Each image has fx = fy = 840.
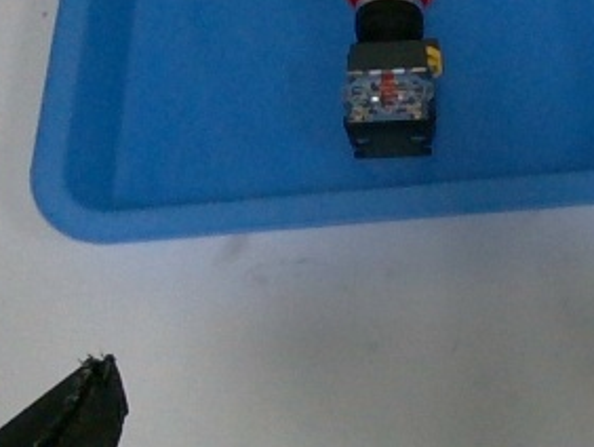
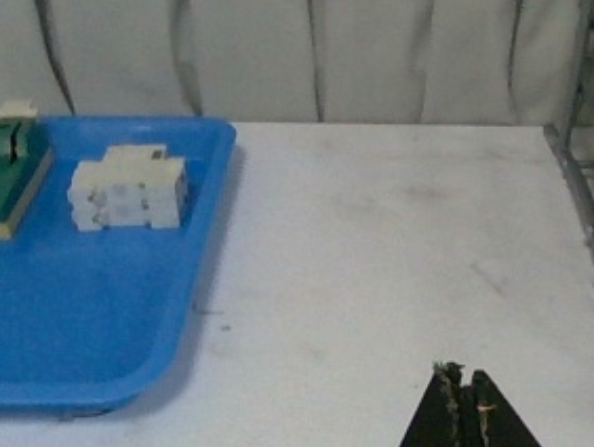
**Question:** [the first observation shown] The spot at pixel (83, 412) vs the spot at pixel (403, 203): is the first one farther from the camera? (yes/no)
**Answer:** No

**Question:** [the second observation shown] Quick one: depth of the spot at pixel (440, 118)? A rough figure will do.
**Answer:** The depth is 735 mm.

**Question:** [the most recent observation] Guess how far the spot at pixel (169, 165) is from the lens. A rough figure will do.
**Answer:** Roughly 626 mm from the viewpoint.

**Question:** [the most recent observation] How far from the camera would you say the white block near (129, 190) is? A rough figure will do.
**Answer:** Estimated at 609 mm.

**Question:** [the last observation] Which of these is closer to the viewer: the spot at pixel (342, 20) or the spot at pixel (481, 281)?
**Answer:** The spot at pixel (481, 281) is nearer.

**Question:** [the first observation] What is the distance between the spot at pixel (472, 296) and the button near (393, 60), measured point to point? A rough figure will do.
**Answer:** My estimate is 98 mm.

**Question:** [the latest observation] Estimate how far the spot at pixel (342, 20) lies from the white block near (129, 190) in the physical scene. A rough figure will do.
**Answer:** They're about 225 mm apart.

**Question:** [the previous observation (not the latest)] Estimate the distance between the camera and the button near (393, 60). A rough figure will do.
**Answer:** The depth is 333 mm.

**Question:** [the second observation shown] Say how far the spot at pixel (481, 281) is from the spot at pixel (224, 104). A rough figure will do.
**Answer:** Around 299 mm, point to point.

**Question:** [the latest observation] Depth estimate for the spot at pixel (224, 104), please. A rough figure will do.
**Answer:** Its depth is about 741 mm.

